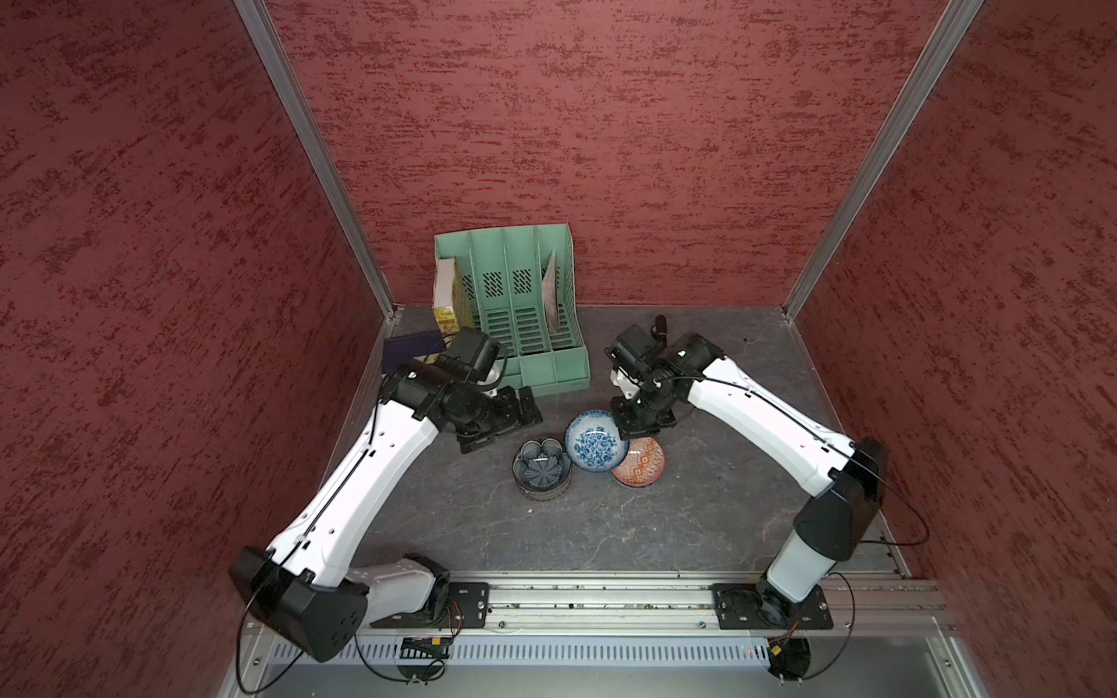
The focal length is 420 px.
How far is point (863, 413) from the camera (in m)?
0.97
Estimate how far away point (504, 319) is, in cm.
118.0
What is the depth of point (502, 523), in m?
0.85
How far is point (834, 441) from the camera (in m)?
0.46
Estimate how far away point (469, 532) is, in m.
0.84
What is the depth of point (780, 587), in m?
0.64
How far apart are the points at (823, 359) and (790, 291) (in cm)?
21.9
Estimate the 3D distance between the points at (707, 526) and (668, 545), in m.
0.09
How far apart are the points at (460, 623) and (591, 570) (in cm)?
24.8
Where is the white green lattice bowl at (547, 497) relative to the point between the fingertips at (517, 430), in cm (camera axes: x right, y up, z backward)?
4.8, -14.4, -7.7
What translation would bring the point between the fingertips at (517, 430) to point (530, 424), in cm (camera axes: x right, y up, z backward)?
3.3, 2.8, 9.6
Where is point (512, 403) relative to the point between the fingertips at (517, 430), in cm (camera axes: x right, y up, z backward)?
0.5, 5.8, 9.0
